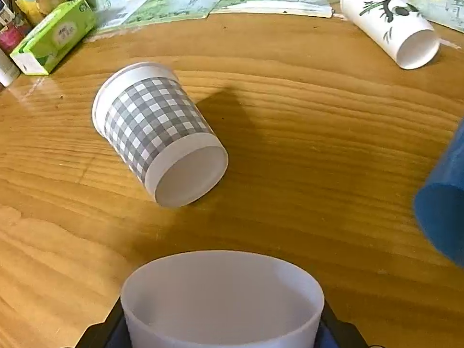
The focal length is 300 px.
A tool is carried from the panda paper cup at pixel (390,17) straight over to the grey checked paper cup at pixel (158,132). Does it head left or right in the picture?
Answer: Left.
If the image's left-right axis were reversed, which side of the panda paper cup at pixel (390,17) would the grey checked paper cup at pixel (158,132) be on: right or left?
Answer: Right.
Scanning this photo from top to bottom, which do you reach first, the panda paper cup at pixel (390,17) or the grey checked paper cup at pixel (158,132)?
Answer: The panda paper cup.
